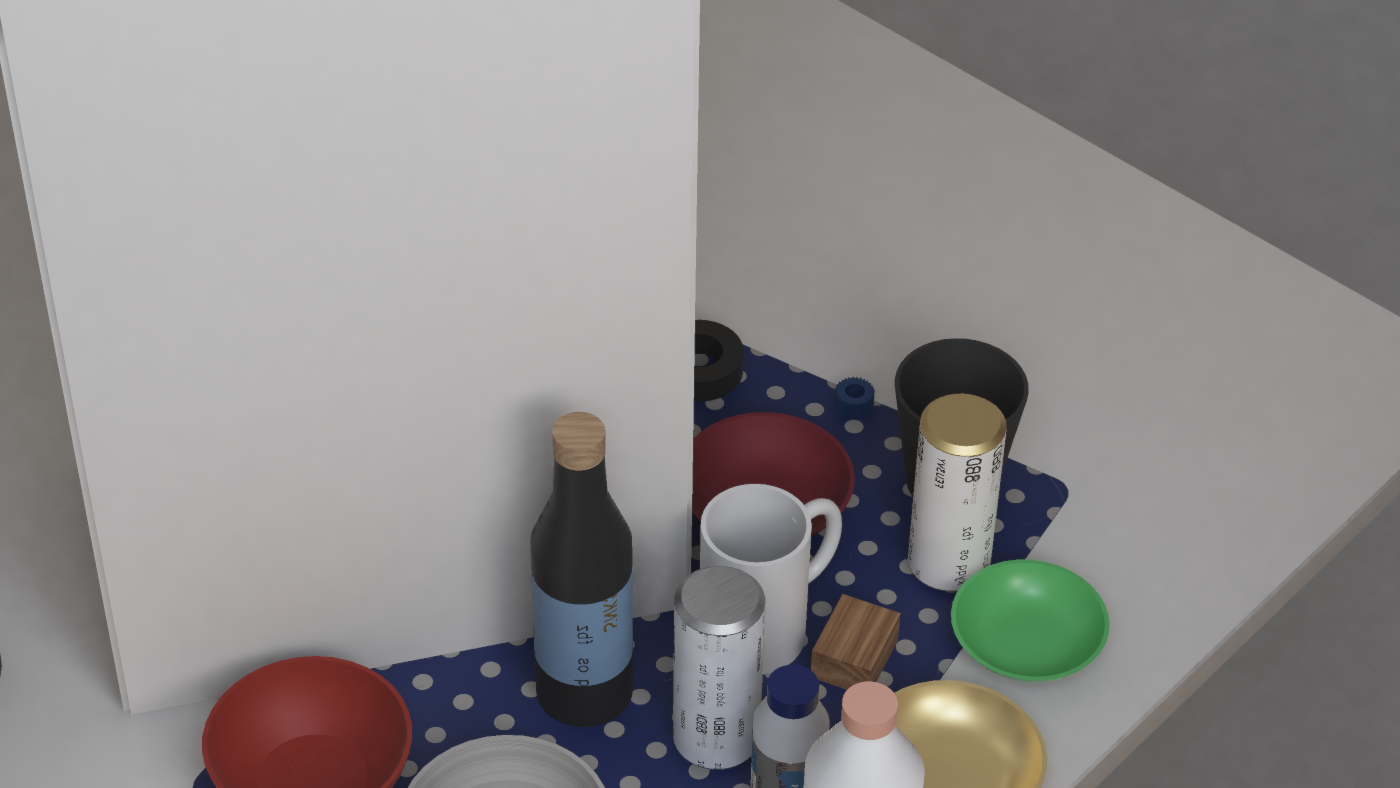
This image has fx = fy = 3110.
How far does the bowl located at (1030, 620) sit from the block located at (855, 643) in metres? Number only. 0.12
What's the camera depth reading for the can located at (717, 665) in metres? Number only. 1.81
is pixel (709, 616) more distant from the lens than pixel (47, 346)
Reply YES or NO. NO
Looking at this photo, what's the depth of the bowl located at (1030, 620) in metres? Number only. 1.97
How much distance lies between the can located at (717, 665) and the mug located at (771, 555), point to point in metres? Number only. 0.16
